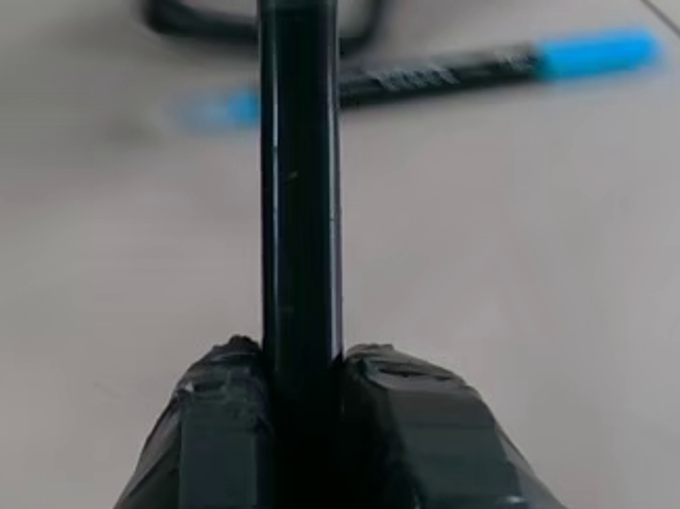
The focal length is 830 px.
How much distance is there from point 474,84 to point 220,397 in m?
0.185

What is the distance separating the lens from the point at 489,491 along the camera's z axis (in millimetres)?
65

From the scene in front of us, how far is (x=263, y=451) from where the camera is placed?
6.9 cm

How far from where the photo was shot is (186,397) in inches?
3.07

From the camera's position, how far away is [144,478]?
0.069m

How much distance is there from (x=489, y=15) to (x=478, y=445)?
0.692ft

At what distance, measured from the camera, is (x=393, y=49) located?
25.1cm

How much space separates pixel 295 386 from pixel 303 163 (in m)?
0.026

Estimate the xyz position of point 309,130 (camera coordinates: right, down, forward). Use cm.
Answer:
(-0.4, -1.4, 9.7)

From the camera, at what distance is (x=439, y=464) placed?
67mm

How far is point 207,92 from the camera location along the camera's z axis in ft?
0.794

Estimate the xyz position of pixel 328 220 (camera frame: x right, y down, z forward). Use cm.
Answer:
(-0.2, -0.4, 9.6)

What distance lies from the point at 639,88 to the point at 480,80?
0.142ft

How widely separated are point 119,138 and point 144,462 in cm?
17.5

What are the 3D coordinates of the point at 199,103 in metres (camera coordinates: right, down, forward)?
(-0.041, -0.044, 0.240)

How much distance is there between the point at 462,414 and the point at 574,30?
207 millimetres

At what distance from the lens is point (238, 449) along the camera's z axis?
0.068m

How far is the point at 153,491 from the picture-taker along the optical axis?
0.213ft
